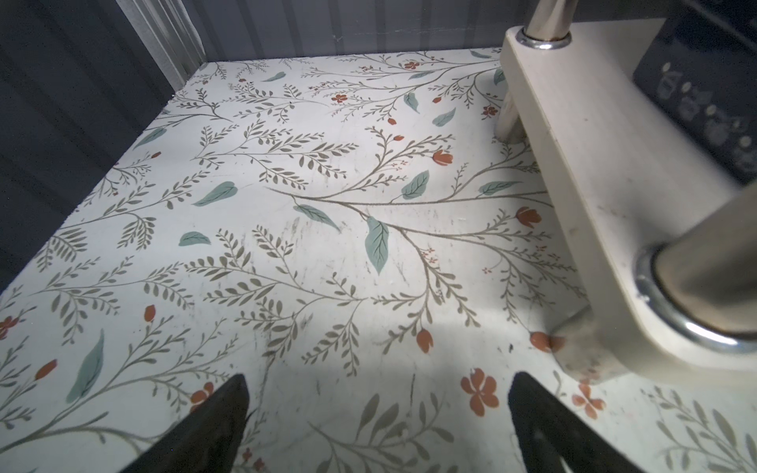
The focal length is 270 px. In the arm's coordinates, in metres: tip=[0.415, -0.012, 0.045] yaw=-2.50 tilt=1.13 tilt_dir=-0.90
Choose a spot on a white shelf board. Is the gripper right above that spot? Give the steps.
White shelf board: at (634, 183)
Where the gripper would land: (383, 400)
Error right in the image ≈ 0.095 m
Error up in the image ≈ 0.054 m
Image right, in the arm's axes = (cos(yaw), sin(yaw)) = (cos(-2.50), sin(-2.50)) = (-0.801, -0.598)
Image up, in the arm's axes = (-sin(yaw), cos(yaw)) = (0.598, -0.801)
Move = error right · image right + error up · image up = 0.095 · (-0.801, -0.598) + 0.054 · (0.598, -0.801) = (-0.044, -0.100) m
Goal = tip + move = (0.415, -0.012) + (-0.044, -0.100) = (0.371, -0.112) m
Distance to move = √((-0.044)² + (-0.100)²) = 0.109 m
Lined up (within 0.02 m)? 0.109 ≥ 0.02, so no
